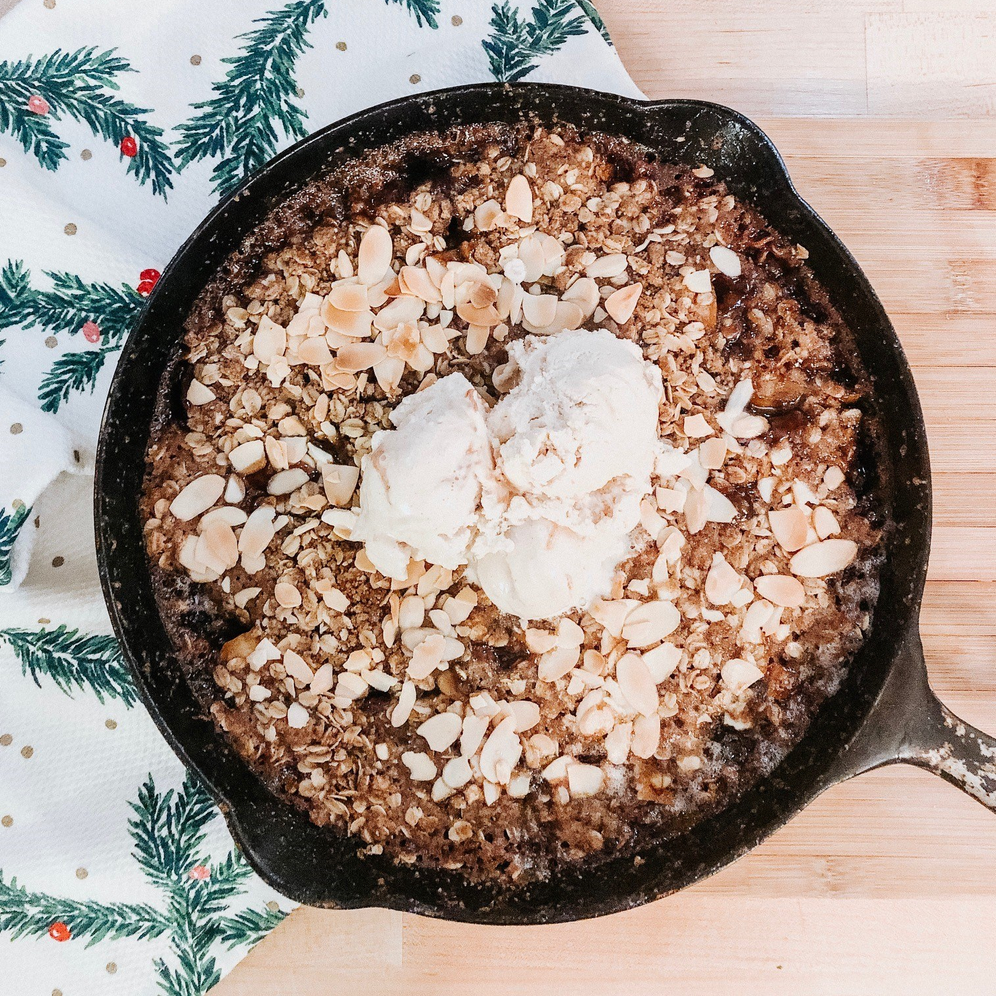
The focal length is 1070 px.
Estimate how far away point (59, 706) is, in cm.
35.7
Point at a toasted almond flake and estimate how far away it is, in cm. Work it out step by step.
Position in the image: (824, 558)
Endpoints: (789, 568), (857, 548)
Apparent span = √((857 − 789)² + (568 − 548)²) = 71 px
Physical span ≈ 2.2 cm
Distance = focal length × physical span / apparent span = 1070 × 2.2 / 71 = 33.2 cm
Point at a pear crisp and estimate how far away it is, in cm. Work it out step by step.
Position in the image: (422, 632)
Endpoints: (476, 878), (542, 130)
Apparent span = √((542 − 476)² + (878 − 130)²) = 751 px
Physical span ≈ 23.6 cm
Distance = focal length × physical span / apparent span = 1070 × 23.6 / 751 = 33.6 cm
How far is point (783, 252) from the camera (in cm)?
34.6
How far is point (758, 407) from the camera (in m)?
0.342
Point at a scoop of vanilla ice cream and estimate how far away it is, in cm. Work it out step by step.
Position in the image: (425, 479)
Endpoints: (394, 577), (461, 374)
Apparent span = √((461 − 394)² + (577 − 374)²) = 214 px
Physical span ≈ 6.2 cm
Distance = focal length × physical span / apparent span = 1070 × 6.2 / 214 = 31.0 cm
